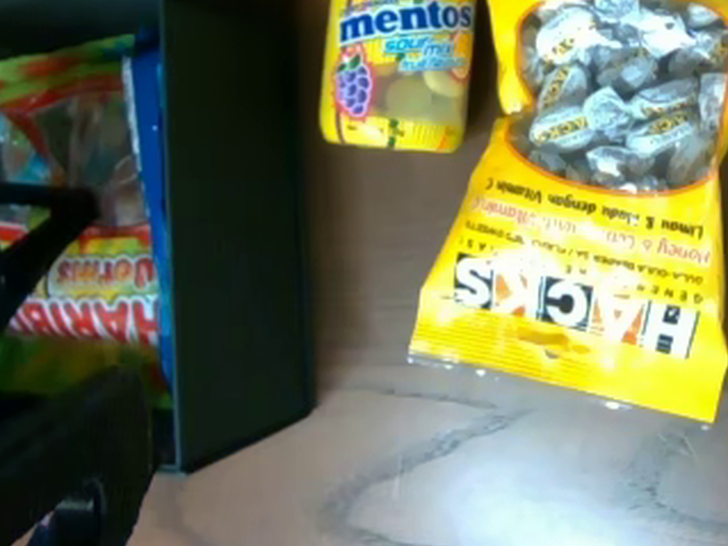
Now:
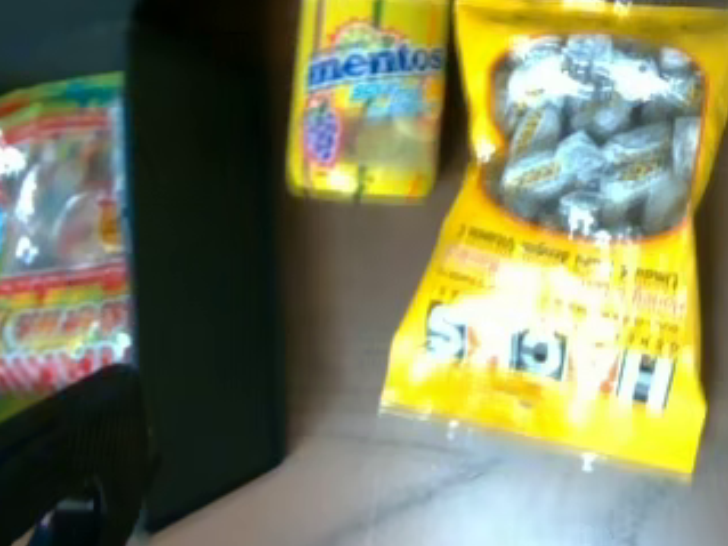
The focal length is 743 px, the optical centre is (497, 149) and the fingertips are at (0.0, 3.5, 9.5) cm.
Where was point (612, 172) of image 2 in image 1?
[639, 127]
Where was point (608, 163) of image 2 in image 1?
[634, 118]
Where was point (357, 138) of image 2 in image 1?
[388, 92]
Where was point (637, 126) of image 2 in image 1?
[664, 82]
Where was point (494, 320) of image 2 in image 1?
[521, 272]
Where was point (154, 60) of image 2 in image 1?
[188, 17]
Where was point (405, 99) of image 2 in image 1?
[434, 55]
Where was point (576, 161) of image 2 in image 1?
[603, 116]
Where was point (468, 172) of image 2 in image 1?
[496, 127]
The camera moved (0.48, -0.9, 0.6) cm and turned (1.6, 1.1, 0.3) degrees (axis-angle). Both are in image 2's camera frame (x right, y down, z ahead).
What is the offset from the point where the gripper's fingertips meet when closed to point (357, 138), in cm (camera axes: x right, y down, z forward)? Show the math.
Match in image 1: (388, 92)
Lens distortion: small
Without the rotation = (388, 92) rotated by (-1.6, -1.1, -0.3) degrees = (373, 113)
Parallax in y = 113 - 138 = -25 px
Pixels from centre = 113 - 149 = -36 px
Depth = (focal length * move down - pixels from centre * move ahead) / parallax = (743 * (-0.9) - (-36) * 0.6) / (-25) = (-668.7 - (-21.6)) / (-25) = -647.1 / (-25) = 25.9 cm
Right of the camera = (x - centre x) * depth / focal length = (357 - 497) * 25.9 / 743 = -4.9 cm
Down from the camera = (y - centre y) * depth / focal length = (138 - 149) * 25.9 / 743 = -0.4 cm
Offset = (right, down, depth) - fingertips = (-4.9, -0.4, 25.9) - (0.0, 3.5, 9.5) = (-4.9, -3.9, 16.4) cm
Between the fingers? no
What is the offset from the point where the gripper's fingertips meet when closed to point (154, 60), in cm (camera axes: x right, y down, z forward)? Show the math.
Match in image 1: (188, 17)
Lens distortion: small
Without the rotation = (188, 17) rotated by (-1.6, -1.1, -0.3) degrees = (172, 39)
Parallax in y = 39 - 60 = -21 px
Pixels from centre = 39 - 149 = -110 px
Depth = (focal length * move down - pixels from centre * move ahead) / parallax = (743 * (-0.9) - (-110) * 0.6) / (-21) = (-668.7 - (-66)) / (-21) = -602.7 / (-21) = 28.7 cm
Right of the camera ~ -13.4 cm
Down from the camera ~ -3.5 cm
Offset = (right, down, depth) - fingertips = (-13.4, -3.5, 28.7) - (0.0, 3.5, 9.5) = (-13.4, -7.0, 19.2) cm
Between the fingers? no
